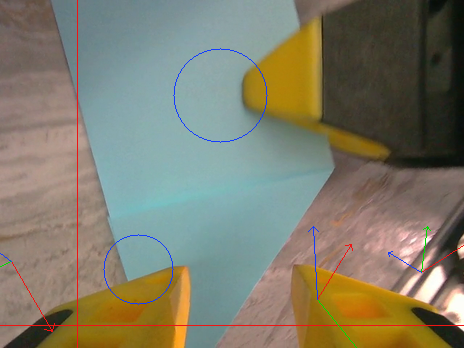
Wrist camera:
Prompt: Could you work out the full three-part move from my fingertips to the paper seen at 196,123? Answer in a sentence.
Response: Move 20 mm to the left, 36 mm up and 60 mm forward.

